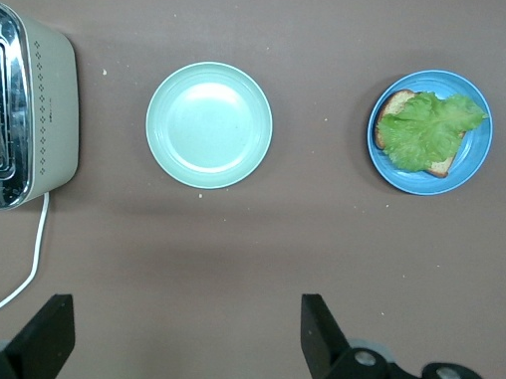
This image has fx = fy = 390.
how should the end effector move to reach the toaster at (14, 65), relative to itself
Give it in cm. Return JSON. Count right and up and forward as positive.
Answer:
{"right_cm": -22.1, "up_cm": 14.3, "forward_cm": 29.3}
